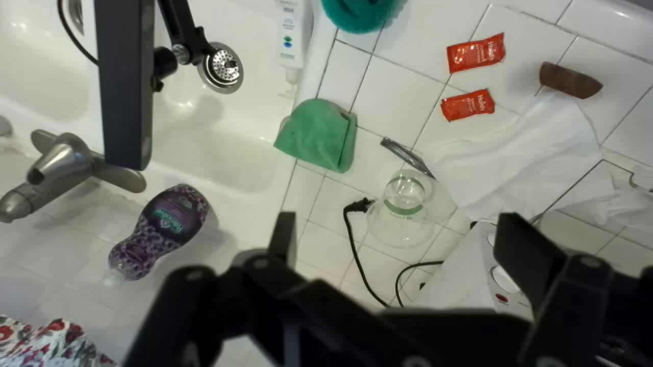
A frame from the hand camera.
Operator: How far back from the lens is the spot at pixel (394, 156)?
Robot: 61 cm
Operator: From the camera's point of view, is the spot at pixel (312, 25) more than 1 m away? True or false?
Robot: False
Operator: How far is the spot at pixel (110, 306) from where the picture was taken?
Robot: 70 cm
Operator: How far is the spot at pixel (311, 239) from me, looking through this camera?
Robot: 76 cm
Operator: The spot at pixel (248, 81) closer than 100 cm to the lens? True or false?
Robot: True
